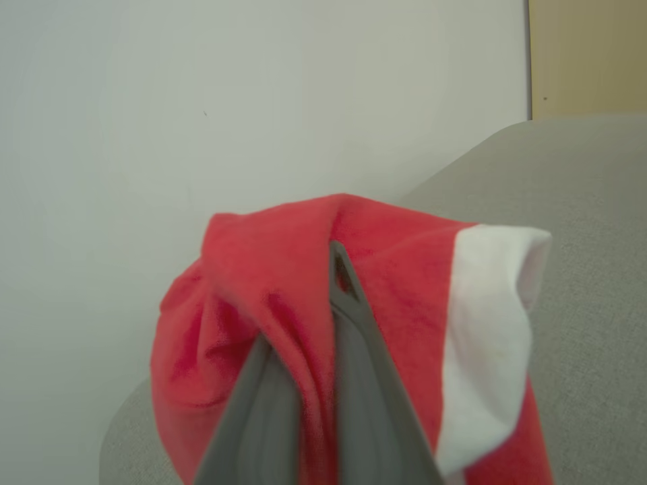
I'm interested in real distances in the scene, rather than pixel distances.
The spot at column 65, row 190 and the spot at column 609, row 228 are 67.5 cm apart.
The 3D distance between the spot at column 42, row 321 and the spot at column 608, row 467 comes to 65.8 cm.
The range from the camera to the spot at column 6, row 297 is 43.4 cm.
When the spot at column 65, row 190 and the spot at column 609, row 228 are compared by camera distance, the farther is the spot at column 65, row 190.
